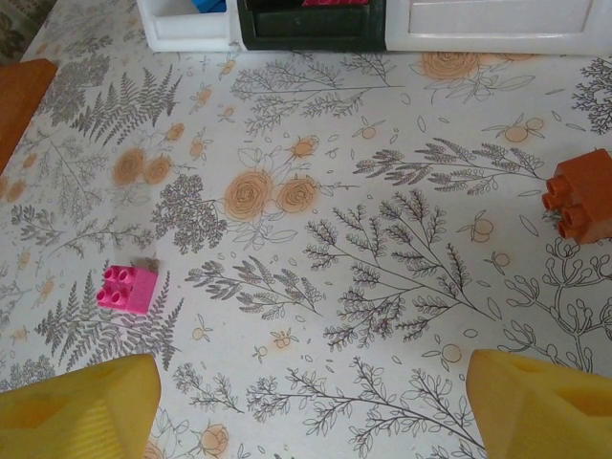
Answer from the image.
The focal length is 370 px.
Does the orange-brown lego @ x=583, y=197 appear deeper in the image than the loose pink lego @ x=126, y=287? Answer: no
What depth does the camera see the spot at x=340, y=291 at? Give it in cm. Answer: 22.2 cm
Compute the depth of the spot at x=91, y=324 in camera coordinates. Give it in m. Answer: 0.293 m
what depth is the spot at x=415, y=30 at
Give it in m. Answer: 0.225 m
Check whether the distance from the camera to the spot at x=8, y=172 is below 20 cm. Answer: no
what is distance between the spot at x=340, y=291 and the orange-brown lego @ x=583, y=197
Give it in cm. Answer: 12.8 cm
